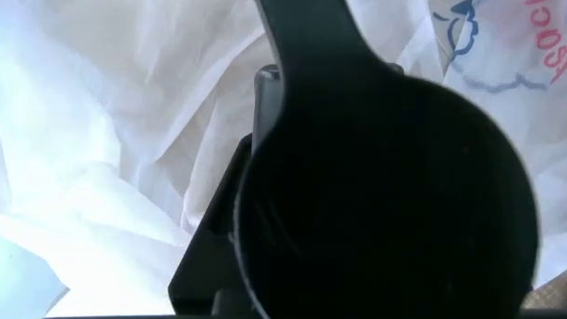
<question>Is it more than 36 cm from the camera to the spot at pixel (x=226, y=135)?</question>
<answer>no</answer>
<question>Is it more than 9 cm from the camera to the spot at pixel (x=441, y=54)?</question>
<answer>yes</answer>
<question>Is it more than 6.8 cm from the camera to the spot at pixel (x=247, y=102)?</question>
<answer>yes</answer>
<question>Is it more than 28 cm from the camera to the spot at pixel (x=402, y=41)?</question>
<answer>no</answer>
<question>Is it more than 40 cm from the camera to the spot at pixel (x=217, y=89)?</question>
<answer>no</answer>
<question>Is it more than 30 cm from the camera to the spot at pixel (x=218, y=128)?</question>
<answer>no</answer>
